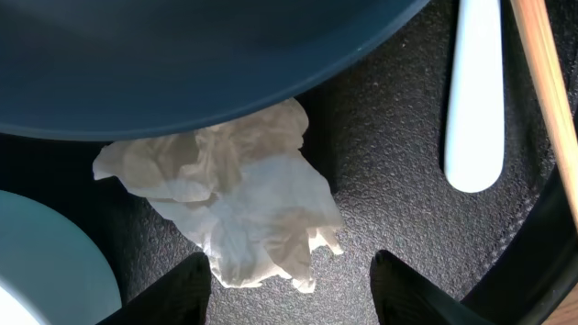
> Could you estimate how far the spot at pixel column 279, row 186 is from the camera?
About 85 mm.
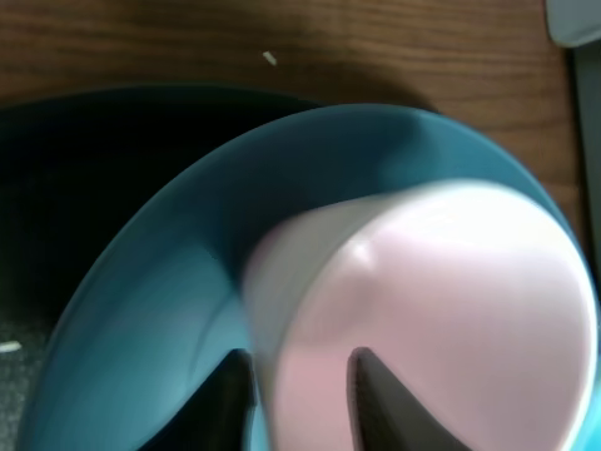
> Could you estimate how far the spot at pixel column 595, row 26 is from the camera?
About 209 mm.
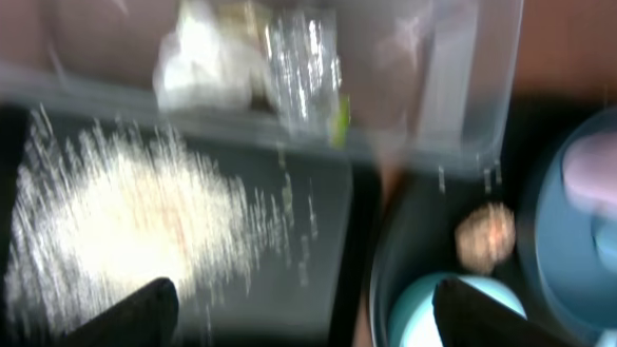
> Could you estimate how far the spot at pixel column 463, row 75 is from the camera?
About 245 mm.
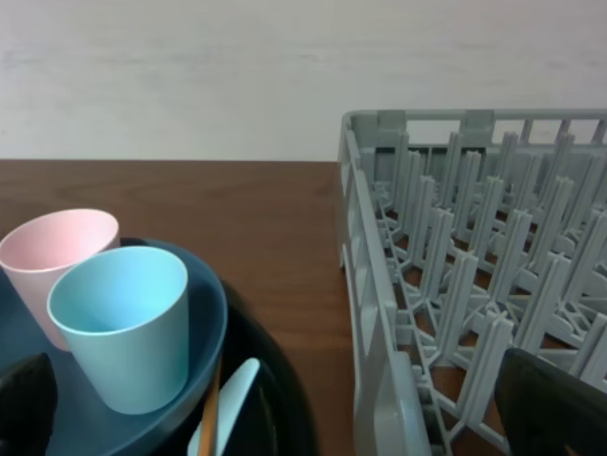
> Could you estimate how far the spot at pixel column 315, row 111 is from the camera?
About 569 mm.
